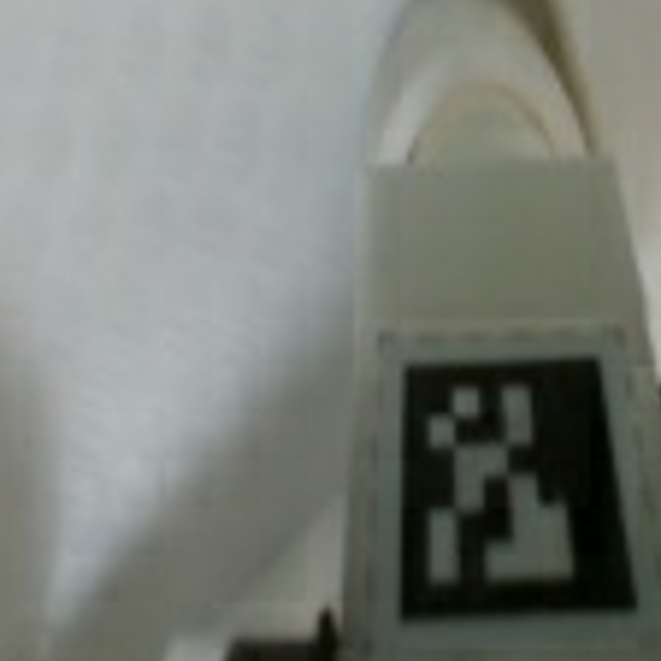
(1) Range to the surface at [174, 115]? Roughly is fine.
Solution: 16 cm
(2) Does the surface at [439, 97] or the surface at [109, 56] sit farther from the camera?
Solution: the surface at [109, 56]
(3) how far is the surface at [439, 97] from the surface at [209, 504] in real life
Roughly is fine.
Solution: 6 cm
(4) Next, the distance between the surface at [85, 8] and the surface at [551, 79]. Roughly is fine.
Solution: 8 cm
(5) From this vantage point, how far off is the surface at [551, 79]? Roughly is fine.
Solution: 14 cm
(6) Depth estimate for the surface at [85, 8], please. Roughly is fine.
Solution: 16 cm
